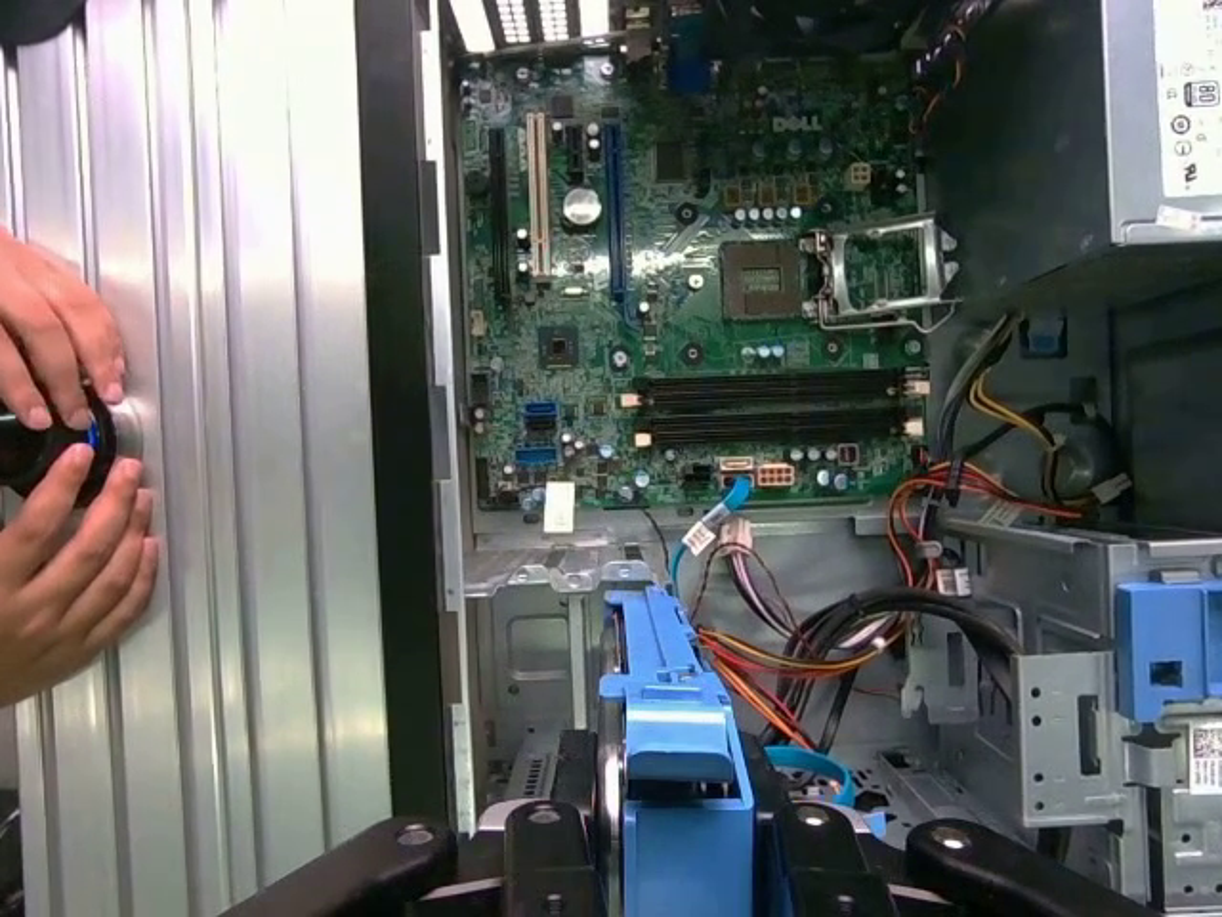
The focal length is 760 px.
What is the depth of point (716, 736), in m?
0.12
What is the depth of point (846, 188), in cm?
39.9
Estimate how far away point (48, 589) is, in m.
0.38
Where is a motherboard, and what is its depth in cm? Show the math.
Position in the image: (655, 362)
Edge pixels: (689, 65), (698, 503)
Size in the image = √((698 − 689)² + (503 − 65)²) = 438 px
Physical size ≈ 23.1 cm
Distance = focal length × physical size / size in the image = 760 × 23.1 / 438 = 40.1 cm
